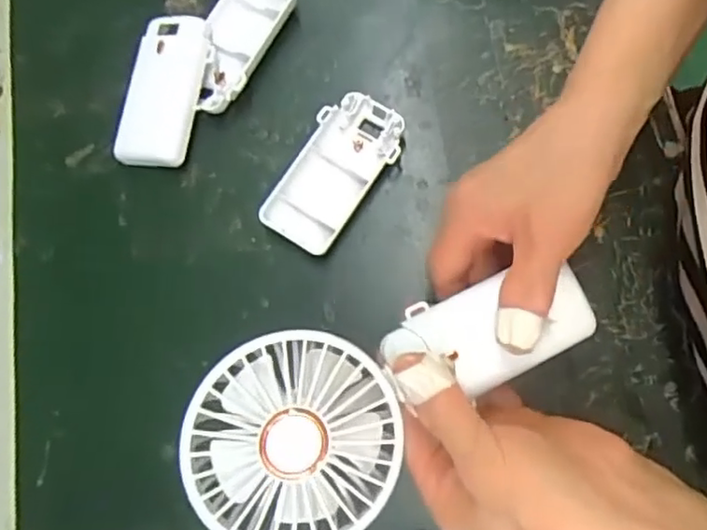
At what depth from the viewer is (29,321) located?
0.373m

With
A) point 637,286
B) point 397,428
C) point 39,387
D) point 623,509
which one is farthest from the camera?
point 39,387

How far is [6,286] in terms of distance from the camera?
0.380 m

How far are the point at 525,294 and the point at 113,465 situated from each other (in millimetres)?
238

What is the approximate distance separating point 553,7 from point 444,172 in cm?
13.2

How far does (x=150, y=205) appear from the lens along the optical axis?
379 mm

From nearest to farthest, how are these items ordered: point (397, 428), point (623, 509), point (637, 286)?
1. point (623, 509)
2. point (397, 428)
3. point (637, 286)

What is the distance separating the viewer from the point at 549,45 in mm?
366

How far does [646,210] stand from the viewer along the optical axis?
339mm

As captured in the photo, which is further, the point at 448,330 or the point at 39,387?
the point at 39,387

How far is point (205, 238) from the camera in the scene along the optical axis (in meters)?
0.372

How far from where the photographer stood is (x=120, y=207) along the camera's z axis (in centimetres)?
38.0

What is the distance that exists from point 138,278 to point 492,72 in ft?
0.789

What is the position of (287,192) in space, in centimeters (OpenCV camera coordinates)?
(-3.7, -4.2, 35.8)

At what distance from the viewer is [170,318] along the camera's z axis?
36.3 centimetres

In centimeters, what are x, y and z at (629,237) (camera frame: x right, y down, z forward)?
(15.7, -1.5, 33.7)

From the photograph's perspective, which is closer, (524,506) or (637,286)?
(524,506)

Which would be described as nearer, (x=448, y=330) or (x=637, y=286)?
(x=448, y=330)

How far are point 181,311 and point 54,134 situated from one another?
14.1cm

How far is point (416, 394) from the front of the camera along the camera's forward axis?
25.4 cm

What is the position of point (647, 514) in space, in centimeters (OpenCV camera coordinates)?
(11.2, 9.5, 23.2)

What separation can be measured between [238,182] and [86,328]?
115mm

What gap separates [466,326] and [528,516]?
3.06 inches
